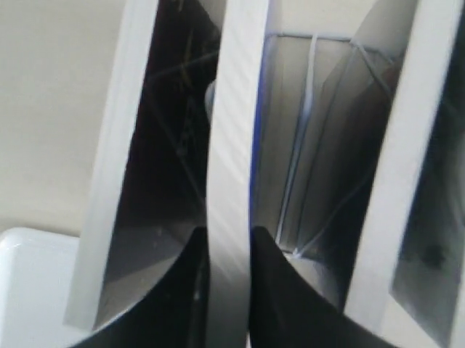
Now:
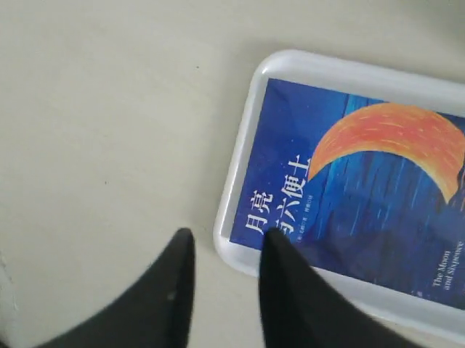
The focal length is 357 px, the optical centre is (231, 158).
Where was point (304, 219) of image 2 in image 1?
out of view
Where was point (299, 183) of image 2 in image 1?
out of view
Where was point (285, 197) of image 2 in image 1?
out of view
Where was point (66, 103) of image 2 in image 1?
out of view
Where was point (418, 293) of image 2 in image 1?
out of view
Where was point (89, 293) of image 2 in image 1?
out of view
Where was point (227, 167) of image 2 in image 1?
out of view
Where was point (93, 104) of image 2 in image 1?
out of view
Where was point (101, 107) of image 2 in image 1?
out of view
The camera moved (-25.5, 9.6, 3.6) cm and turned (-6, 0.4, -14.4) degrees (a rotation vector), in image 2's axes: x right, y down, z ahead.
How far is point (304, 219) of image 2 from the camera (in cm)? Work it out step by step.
Match in image 1: out of view, so can't triangulate
Estimated depth ≈ 30.7 cm
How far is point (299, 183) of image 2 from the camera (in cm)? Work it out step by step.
Match in image 1: out of view, so can't triangulate
Estimated depth ≈ 30.7 cm
